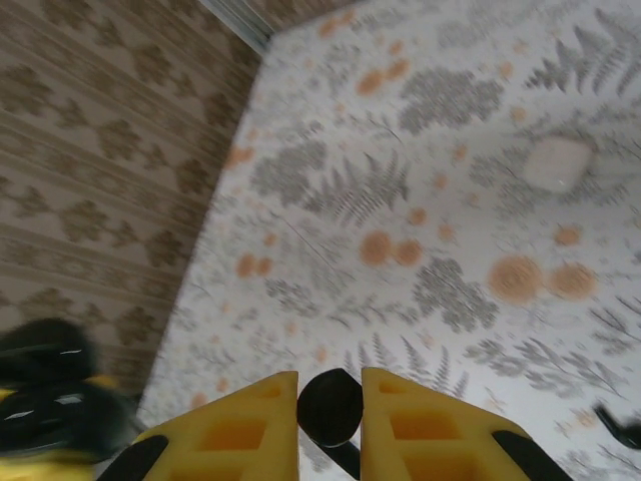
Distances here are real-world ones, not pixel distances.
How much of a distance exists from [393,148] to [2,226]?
536mm

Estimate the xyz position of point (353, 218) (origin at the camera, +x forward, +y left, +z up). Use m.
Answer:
(0.464, -0.035, 0.025)

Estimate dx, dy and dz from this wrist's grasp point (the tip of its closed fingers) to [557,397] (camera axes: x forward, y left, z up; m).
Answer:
(0.190, -0.170, -0.080)

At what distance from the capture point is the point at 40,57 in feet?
1.783

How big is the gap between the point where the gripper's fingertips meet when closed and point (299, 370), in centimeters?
36.6

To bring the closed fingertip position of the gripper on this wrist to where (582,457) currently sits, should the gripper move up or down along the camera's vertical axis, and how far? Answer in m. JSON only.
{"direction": "down", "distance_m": 0.113}

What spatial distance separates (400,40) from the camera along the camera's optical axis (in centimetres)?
51.3

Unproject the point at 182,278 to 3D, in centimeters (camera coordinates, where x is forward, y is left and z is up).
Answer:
(73.3, 26.4, -7.1)

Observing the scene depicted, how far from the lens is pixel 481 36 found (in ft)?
1.419

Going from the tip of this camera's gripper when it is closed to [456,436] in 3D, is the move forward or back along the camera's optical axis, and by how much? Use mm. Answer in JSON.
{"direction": "back", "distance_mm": 28}

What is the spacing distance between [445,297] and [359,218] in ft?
0.469

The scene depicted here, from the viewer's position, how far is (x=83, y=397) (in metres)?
0.121

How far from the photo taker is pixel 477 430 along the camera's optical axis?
63 mm

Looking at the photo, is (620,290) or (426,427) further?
(620,290)

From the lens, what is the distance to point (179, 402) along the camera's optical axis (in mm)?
558

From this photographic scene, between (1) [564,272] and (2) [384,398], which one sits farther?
(1) [564,272]

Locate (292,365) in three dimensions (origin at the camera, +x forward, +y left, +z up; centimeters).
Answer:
(45.0, 3.5, -14.4)

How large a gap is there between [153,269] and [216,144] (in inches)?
10.35

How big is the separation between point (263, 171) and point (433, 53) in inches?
11.49

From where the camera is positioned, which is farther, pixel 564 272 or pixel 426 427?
pixel 564 272

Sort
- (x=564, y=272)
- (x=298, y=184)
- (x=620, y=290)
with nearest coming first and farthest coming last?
(x=620, y=290) < (x=564, y=272) < (x=298, y=184)

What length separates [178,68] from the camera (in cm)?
68.9

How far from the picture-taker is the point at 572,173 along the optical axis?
31.1 cm

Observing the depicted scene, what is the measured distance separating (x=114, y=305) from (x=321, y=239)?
1.299 ft

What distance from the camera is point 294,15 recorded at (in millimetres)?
730

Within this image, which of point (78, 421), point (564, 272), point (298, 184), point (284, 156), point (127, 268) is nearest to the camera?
point (78, 421)

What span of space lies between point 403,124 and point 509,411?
0.318 m
